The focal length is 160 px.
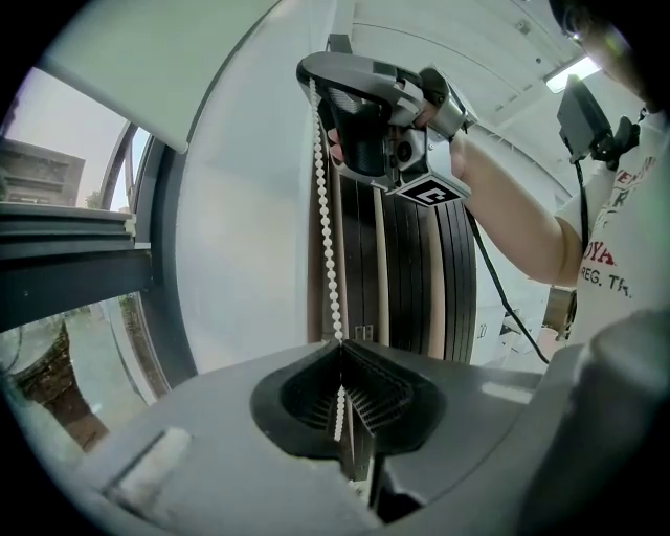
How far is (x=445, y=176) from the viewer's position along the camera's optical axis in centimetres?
10.7

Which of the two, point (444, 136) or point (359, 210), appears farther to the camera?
point (359, 210)

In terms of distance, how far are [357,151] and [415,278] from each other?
350 mm

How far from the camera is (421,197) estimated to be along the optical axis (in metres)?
0.148

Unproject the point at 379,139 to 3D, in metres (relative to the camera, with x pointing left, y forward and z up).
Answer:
(-0.042, 0.127, 0.123)

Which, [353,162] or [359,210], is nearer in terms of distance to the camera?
[353,162]

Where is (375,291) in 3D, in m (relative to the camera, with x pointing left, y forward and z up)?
(-0.072, 0.286, -0.048)

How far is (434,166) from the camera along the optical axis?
10.5 centimetres

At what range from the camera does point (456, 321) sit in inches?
16.22

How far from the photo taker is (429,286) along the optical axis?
39.7cm

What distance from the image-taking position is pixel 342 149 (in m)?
0.133

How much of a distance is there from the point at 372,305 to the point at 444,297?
276 millimetres

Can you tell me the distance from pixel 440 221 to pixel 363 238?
267mm

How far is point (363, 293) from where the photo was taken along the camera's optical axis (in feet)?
0.934

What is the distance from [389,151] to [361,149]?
29 millimetres

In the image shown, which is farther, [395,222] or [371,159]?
[395,222]

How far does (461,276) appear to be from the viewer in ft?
1.303
